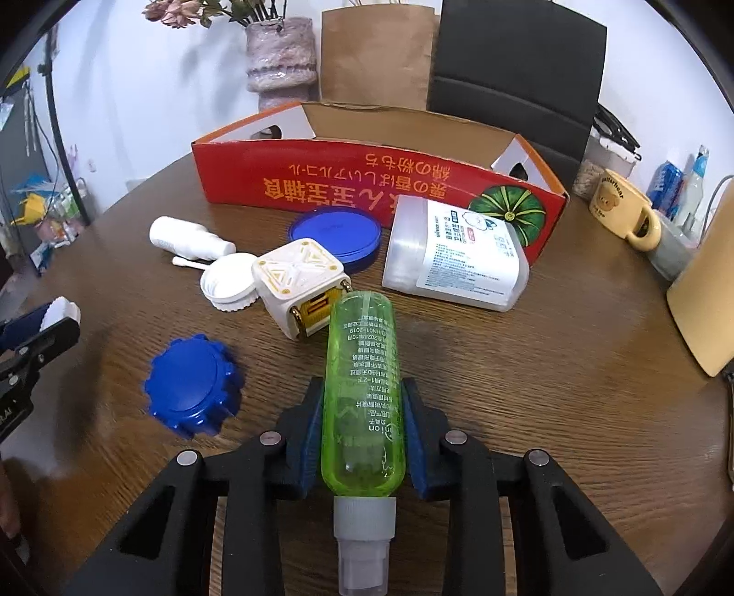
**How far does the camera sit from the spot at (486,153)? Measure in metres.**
Roughly 0.319 m from the viewpoint.

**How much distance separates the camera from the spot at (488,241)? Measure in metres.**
It's roughly 0.146 m from the lens.

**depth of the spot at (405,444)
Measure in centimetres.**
I'd estimate 9.4 cm.

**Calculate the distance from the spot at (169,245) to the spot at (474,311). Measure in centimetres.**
Estimated: 22.8 cm.

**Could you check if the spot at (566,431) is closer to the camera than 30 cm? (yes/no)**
yes

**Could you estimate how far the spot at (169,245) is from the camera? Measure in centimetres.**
17.9 cm.

